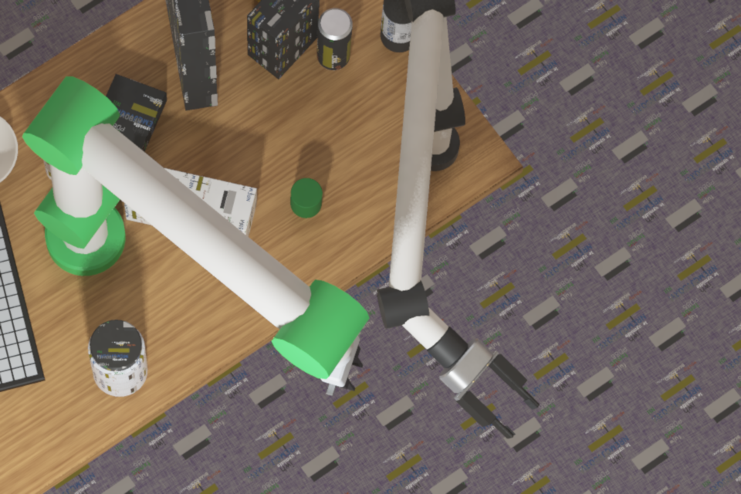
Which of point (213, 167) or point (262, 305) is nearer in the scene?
point (262, 305)

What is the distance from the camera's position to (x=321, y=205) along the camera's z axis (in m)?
4.454

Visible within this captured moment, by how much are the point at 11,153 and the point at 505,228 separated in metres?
1.249

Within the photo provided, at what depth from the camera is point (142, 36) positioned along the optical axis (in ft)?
14.905

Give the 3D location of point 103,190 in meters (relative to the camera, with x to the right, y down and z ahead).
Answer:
(-0.396, -0.084, 4.241)

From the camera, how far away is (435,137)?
14.402 ft

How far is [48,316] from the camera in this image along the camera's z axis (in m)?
4.391

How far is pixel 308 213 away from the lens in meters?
4.433

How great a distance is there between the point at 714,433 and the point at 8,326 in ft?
4.969

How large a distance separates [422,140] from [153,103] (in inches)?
20.50

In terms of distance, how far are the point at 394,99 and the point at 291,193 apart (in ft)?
0.806

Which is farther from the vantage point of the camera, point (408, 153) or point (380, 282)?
point (380, 282)

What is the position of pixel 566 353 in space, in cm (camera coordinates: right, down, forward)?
(36.5, 19.7, 532.0)

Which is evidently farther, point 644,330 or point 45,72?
point 644,330

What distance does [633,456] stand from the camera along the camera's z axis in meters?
5.261

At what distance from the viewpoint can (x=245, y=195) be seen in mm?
4388

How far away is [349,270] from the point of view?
4431 mm
